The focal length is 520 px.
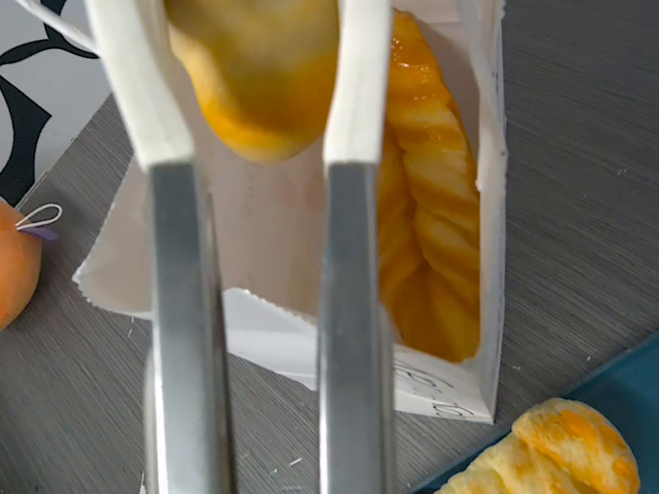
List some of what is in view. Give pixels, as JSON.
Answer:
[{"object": "long loaf", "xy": [425, 188]}]

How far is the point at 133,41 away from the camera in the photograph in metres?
0.07

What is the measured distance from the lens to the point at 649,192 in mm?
365

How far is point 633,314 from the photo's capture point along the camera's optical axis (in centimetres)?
34.6

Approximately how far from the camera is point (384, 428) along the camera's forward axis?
2.56 inches

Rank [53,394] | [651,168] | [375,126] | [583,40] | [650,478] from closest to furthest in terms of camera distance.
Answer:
[375,126]
[650,478]
[651,168]
[583,40]
[53,394]

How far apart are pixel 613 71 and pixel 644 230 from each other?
0.388 feet

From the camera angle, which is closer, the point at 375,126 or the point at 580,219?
the point at 375,126

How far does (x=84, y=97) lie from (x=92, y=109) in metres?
0.02

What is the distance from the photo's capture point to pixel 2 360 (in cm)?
48.1

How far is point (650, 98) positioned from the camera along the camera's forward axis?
0.38 m

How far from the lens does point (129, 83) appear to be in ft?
0.23

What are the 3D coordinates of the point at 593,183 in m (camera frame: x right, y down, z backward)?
(0.181, -0.042, -0.377)

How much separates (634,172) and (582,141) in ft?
0.13

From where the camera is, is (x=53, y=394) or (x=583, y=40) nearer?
(x=583, y=40)

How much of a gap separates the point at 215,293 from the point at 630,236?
0.36 metres

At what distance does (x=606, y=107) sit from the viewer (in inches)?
15.39

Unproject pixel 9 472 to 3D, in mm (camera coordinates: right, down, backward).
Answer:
(-281, 183, -442)
